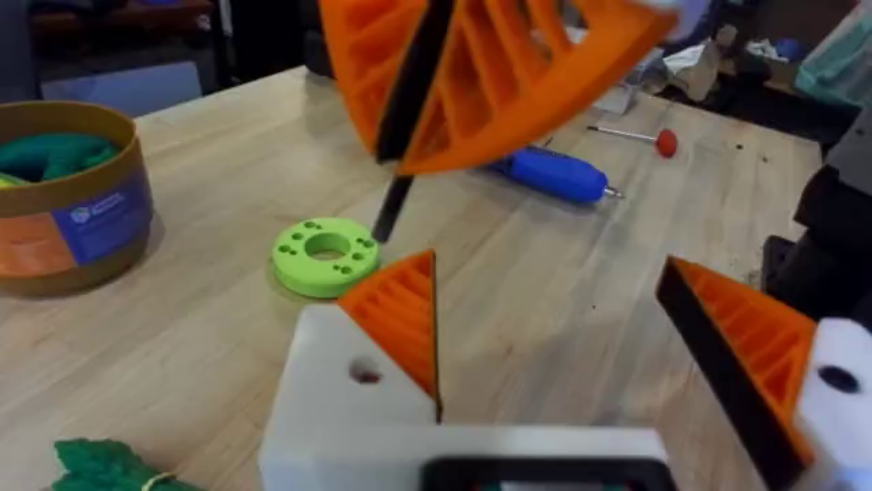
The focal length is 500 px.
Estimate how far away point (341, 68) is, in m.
0.139
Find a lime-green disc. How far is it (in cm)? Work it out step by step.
Pixel: (324, 250)
Opposite edges: (273, 258), (378, 258)
Span in the image = 378 - 273 = 105 px
Real span ≈ 8.4 cm
Distance from the camera = focal length · real span / span in the image = 500 · 8.4 / 105 = 40.0 cm
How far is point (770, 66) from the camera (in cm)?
135.9
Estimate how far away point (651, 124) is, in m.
0.778
